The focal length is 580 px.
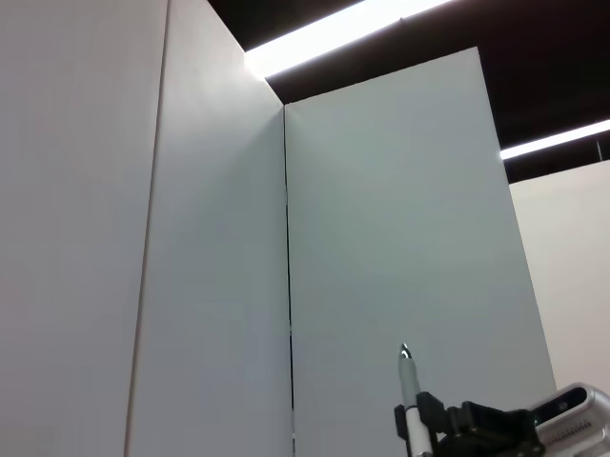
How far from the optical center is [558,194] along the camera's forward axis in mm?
2927

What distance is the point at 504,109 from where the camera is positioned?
4053 millimetres

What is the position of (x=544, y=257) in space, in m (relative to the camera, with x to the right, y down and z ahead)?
(1.179, 0.128, 2.811)

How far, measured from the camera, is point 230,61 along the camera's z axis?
3.294 ft

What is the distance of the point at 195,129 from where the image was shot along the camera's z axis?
839mm

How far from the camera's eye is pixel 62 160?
1.917 feet

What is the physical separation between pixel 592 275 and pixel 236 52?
2290mm

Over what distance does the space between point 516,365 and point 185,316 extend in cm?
48.5

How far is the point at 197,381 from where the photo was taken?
719mm

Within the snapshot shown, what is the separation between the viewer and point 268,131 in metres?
1.10

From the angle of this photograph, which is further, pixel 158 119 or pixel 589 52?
pixel 589 52

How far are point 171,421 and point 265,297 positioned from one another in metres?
0.32

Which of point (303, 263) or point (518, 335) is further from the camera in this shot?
point (303, 263)

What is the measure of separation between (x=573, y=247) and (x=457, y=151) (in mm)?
2041

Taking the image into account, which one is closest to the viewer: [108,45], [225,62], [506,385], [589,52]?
[108,45]

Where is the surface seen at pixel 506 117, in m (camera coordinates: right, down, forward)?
(1.462, -0.800, 4.124)

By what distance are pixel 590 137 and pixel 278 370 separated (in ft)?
13.67

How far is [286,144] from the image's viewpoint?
117.2 cm

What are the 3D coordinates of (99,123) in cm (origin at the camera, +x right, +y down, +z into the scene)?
(-22.1, -12.0, 65.0)

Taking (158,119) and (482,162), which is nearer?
(158,119)

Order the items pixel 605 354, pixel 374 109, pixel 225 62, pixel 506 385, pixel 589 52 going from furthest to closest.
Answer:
pixel 589 52
pixel 605 354
pixel 374 109
pixel 225 62
pixel 506 385

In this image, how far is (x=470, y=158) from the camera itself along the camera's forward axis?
1026mm

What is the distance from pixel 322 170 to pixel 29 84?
629 mm
